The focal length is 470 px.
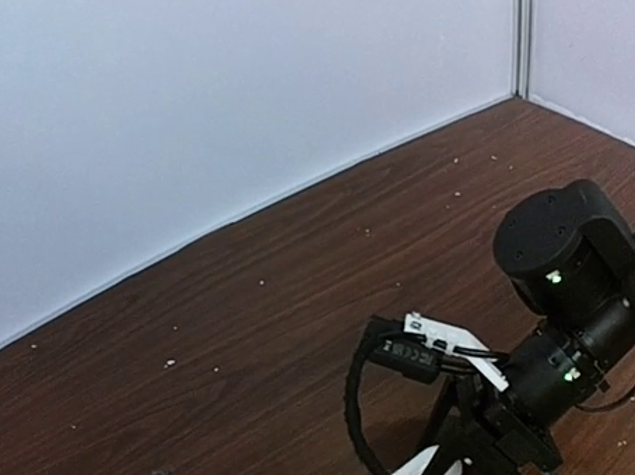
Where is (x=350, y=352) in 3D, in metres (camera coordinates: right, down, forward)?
(0.031, 0.110, 0.438)

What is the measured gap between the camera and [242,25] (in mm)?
547

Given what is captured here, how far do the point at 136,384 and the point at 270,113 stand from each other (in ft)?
1.260

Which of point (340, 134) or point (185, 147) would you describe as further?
point (340, 134)

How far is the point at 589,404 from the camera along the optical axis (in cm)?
34.1

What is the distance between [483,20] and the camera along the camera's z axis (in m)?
0.734

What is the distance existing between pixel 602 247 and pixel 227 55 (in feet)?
1.607

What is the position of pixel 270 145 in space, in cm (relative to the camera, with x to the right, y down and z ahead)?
(-6.6, -12.8, 64.8)

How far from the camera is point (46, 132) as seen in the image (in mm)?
479

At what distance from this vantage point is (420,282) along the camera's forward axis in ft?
1.615

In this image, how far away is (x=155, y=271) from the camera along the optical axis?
58.7 cm

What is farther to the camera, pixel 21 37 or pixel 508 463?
pixel 21 37

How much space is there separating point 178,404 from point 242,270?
0.187 m

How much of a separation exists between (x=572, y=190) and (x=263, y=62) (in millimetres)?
462

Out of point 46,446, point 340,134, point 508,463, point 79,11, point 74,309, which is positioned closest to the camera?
point 508,463

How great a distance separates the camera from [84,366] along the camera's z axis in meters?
0.479

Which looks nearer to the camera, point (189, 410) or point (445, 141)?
point (189, 410)

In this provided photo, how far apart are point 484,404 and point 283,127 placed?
485mm

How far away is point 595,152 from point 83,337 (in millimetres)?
771

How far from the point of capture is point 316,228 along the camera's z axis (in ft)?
1.956

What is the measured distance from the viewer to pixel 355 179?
0.672 meters

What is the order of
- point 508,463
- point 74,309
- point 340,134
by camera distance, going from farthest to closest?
1. point 340,134
2. point 74,309
3. point 508,463

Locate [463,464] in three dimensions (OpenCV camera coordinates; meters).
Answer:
(0.094, 0.149, 0.273)
